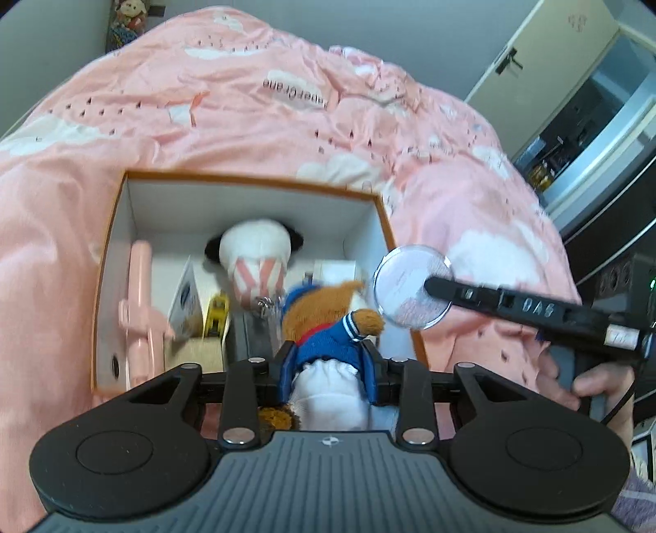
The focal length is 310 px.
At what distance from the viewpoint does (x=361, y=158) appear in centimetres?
51.9

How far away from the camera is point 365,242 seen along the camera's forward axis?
395 mm

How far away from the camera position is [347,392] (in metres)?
0.11

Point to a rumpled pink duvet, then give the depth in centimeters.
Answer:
(254, 119), 52.6 centimeters

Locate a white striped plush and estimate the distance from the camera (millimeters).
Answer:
(256, 263), 313 millimeters

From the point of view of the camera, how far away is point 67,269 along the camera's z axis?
21.2 cm

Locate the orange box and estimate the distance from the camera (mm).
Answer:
(108, 263), 221 mm

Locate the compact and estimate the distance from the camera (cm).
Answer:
(412,287), 24.9 cm

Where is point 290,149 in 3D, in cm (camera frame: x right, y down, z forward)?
(-6.2, -20.0, 46.0)

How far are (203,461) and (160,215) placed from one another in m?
0.34

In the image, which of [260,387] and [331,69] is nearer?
[260,387]

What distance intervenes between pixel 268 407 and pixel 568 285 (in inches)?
33.66

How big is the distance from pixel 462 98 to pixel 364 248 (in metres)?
2.18

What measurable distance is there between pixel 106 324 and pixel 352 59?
127.1 centimetres

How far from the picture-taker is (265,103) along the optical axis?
0.59 m

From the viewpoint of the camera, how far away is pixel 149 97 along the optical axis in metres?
0.45

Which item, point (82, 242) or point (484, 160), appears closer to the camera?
point (82, 242)

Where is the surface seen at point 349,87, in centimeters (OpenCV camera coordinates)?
(5.6, -50.7, 72.0)

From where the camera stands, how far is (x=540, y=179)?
126.13 inches

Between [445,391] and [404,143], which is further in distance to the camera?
[404,143]

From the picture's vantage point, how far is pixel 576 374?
0.487 feet

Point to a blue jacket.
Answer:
[330, 332]
